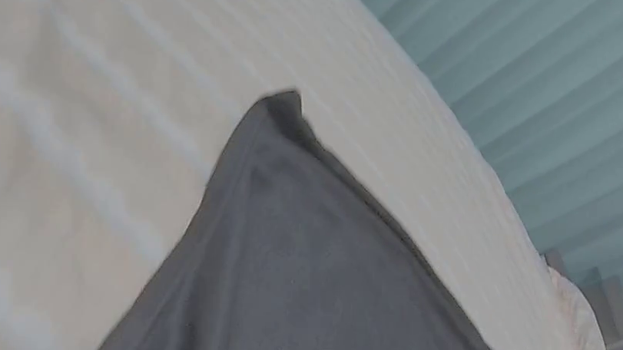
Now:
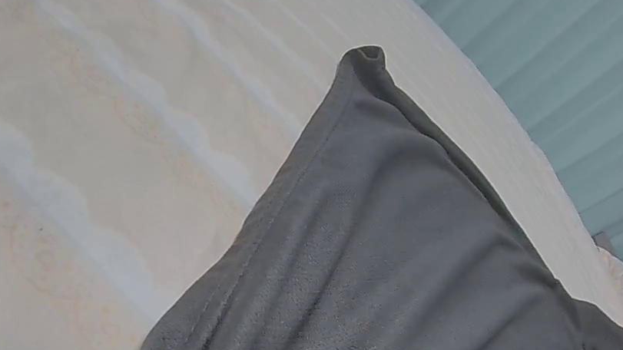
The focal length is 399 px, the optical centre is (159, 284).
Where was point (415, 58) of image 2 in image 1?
[354, 89]
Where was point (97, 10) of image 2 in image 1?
out of view
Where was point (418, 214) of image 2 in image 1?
[296, 332]
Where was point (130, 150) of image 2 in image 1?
out of view
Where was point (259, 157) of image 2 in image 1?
[76, 306]
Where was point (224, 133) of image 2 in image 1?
[34, 280]
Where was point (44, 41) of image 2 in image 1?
out of view
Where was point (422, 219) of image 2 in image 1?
[300, 338]
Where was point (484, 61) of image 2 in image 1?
[441, 75]
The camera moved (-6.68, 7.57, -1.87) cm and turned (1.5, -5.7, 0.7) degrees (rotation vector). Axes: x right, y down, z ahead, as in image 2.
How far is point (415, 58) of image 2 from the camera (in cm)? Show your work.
Same point in image 1: (354, 89)
Lens distortion: too large to triangulate
Estimated depth ≈ 46.8 cm
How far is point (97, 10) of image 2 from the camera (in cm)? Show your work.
Same point in image 1: out of view, so can't triangulate
Estimated depth ≈ 18.4 cm
